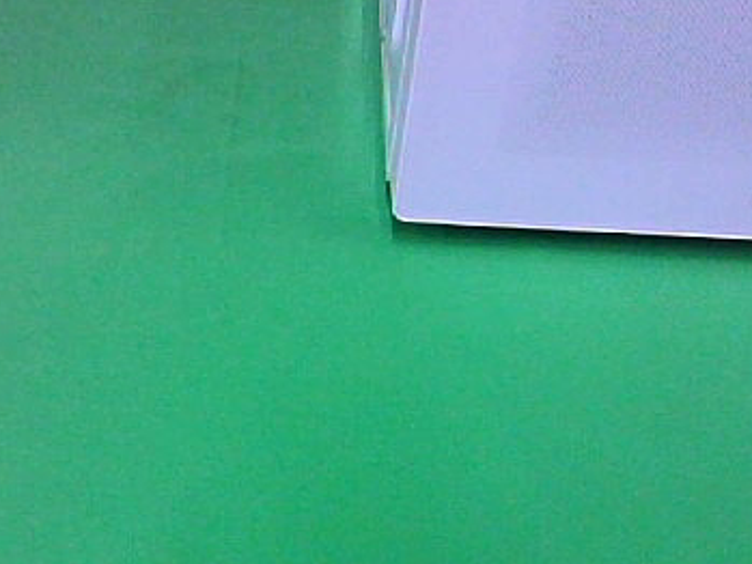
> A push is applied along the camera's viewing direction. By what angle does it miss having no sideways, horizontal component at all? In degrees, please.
48
